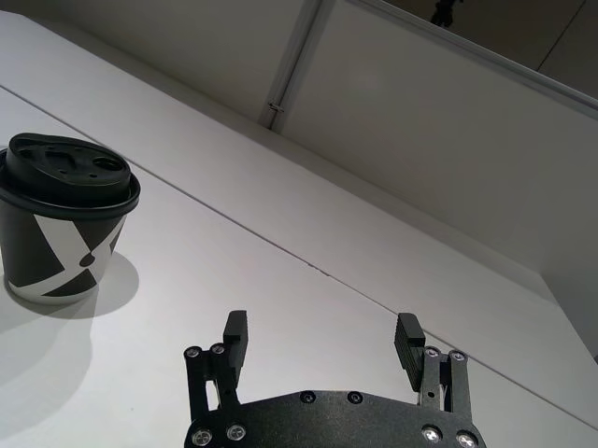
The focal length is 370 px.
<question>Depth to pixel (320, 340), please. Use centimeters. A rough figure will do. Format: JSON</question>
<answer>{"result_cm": 37}</answer>
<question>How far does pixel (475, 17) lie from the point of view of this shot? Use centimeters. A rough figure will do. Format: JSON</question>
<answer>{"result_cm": 80}</answer>
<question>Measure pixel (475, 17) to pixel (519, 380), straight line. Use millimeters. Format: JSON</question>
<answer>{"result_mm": 747}</answer>
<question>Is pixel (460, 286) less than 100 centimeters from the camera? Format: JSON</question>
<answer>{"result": true}</answer>
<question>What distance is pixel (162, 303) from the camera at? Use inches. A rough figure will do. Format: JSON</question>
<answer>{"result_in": 12}</answer>
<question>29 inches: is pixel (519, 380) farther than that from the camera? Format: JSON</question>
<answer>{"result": false}</answer>
